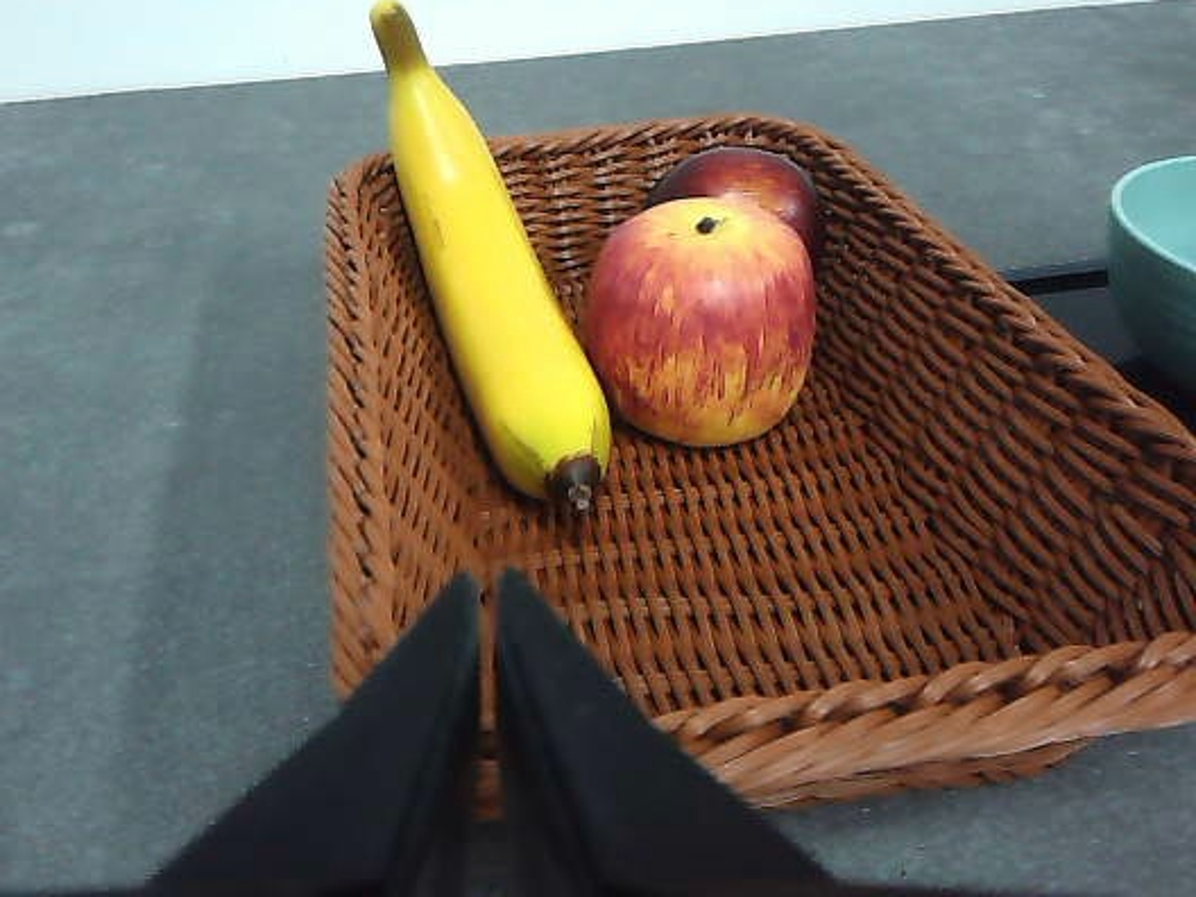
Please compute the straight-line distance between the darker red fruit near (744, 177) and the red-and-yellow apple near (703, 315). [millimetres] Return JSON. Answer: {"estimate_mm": 84}
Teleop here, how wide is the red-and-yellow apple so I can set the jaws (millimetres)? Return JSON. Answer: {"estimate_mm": 68}
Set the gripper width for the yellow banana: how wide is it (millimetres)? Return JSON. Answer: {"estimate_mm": 38}
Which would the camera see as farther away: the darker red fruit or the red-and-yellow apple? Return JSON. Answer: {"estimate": "darker red fruit"}
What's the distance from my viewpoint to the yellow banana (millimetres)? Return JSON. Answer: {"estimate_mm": 330}
